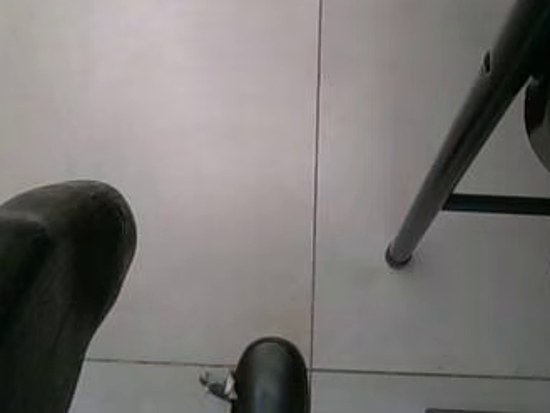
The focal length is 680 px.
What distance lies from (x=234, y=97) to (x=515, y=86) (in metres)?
0.399

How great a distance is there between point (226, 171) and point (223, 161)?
0.034 ft

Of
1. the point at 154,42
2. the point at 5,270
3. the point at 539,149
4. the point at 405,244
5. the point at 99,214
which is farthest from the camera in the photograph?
the point at 154,42

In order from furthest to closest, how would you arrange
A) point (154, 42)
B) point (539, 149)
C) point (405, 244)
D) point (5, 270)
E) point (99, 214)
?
point (154, 42)
point (405, 244)
point (539, 149)
point (99, 214)
point (5, 270)

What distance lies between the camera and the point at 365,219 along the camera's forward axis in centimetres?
64.9

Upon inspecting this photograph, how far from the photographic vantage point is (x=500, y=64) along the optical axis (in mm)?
288

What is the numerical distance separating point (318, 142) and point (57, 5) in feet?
0.985

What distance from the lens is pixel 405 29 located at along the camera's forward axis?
2.125 feet

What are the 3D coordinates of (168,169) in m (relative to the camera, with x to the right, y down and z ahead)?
(-0.105, -0.037, 0.669)

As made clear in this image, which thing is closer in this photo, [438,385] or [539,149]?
[539,149]

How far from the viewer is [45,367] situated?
7.8 cm

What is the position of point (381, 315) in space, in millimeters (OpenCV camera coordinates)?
(101, 102, 648)

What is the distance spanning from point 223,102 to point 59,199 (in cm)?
58.5

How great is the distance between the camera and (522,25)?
0.851ft

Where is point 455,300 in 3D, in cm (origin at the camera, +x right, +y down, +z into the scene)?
(17.0, 8.7, 64.0)

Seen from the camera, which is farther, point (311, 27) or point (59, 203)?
point (311, 27)

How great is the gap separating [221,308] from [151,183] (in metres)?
0.140

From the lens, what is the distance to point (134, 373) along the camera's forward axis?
67.0cm

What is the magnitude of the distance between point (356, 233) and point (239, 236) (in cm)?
11.3

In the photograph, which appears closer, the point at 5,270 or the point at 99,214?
the point at 5,270

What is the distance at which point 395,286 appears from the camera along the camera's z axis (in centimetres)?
64.7

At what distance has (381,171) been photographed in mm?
647

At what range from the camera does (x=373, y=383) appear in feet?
2.133
